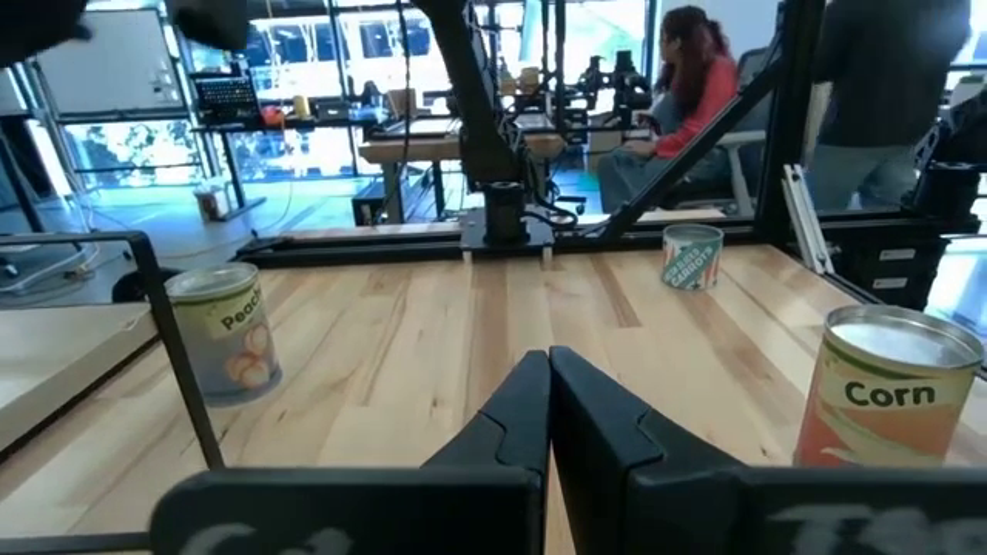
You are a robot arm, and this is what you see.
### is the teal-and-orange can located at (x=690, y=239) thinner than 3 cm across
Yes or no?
no

